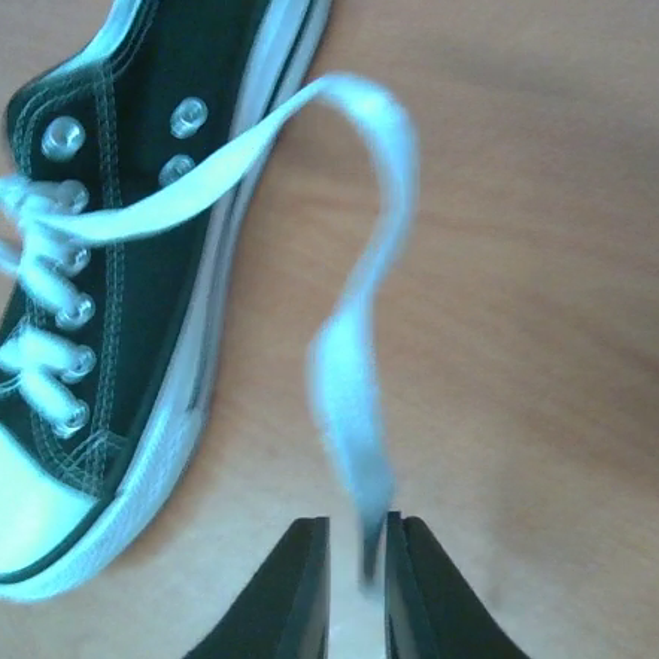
The way the white toe cap at pixel (12, 512) must go, vertically in the frame, to land at the shoe is up.
The side of the image the shoe must move toward to reach the white toe cap at pixel (12, 512) is the left.
